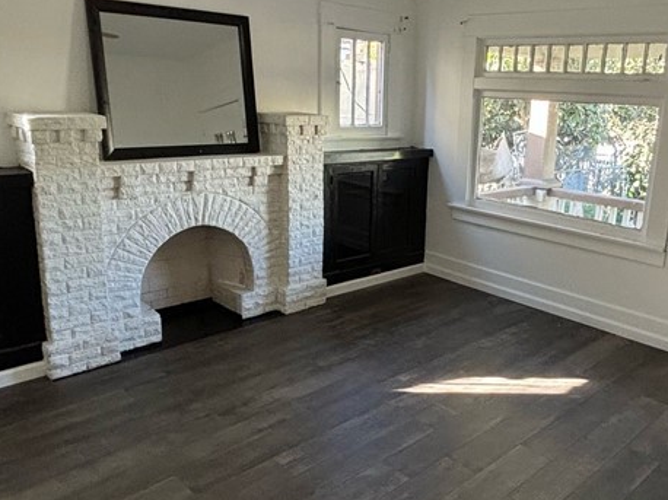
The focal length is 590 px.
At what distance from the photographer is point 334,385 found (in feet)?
10.8

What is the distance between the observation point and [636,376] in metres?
3.28

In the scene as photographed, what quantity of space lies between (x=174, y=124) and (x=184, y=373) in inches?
59.3

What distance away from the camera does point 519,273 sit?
4.46m

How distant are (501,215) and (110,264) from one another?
9.12 ft

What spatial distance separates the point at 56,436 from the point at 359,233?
254 centimetres

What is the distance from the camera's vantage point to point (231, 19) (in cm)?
390

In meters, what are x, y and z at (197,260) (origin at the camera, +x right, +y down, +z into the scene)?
(-0.95, 0.07, 4.49)

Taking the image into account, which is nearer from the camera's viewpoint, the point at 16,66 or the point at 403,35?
the point at 16,66

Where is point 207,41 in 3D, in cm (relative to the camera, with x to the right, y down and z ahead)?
(-76, -134, 386)

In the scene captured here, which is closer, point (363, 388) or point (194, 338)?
point (363, 388)

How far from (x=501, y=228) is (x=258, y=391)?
2351 mm

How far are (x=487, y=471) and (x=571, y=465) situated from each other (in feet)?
1.27

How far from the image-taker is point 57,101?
3480 mm

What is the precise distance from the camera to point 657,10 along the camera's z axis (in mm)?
3347

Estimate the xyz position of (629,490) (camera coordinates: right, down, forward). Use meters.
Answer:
(1.27, 1.02, 2.36)

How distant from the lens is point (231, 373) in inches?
136

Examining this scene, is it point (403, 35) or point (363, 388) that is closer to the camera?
point (363, 388)

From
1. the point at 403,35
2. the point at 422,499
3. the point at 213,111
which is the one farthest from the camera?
the point at 403,35

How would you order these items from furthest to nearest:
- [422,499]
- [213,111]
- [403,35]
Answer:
[403,35]
[213,111]
[422,499]

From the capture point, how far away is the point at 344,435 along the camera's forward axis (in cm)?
283

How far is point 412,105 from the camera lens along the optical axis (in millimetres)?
5053

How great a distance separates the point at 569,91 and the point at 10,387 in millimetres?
3847
